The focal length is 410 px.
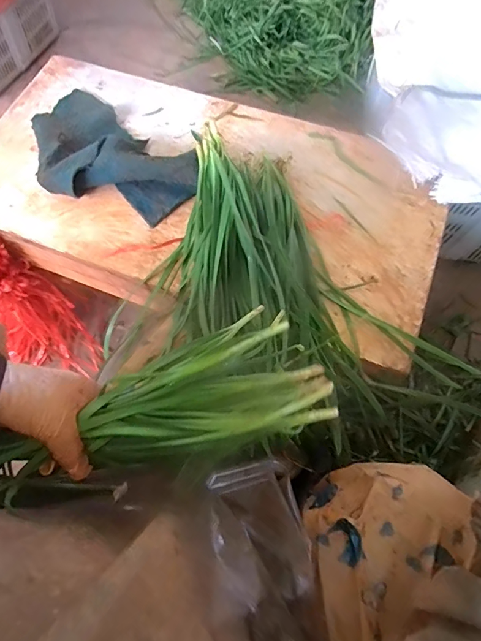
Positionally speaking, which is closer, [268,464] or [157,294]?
[268,464]

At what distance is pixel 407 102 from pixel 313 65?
726mm

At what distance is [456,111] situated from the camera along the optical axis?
69.0 cm

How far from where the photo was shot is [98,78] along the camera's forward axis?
80.9 cm

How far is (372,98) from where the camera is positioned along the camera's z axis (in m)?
1.30

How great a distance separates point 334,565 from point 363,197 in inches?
21.14

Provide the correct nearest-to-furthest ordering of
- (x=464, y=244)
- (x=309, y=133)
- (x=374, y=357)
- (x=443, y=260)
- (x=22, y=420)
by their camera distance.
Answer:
(x=22, y=420) → (x=374, y=357) → (x=309, y=133) → (x=464, y=244) → (x=443, y=260)

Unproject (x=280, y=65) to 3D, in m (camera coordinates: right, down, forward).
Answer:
(0.119, -0.771, 1.304)

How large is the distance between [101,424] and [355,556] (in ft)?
0.93

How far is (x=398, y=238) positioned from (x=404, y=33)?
415 mm

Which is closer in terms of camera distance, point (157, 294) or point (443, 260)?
point (157, 294)

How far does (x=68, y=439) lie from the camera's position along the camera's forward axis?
32.8 centimetres

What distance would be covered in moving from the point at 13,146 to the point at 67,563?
2.337 feet

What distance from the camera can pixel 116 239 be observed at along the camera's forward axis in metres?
0.63

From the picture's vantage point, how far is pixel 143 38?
147.0 cm

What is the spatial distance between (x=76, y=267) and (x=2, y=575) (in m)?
0.50

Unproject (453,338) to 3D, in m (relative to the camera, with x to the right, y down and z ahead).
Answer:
(0.479, 0.043, 0.971)

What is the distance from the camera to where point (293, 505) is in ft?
1.50

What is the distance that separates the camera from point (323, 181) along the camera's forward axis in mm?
713

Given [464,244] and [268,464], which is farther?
[464,244]

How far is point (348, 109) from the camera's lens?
51.57 inches

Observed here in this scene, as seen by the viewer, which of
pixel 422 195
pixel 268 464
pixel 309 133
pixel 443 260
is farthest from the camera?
pixel 443 260

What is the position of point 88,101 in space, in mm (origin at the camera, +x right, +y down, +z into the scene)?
(-280, -401, 760)
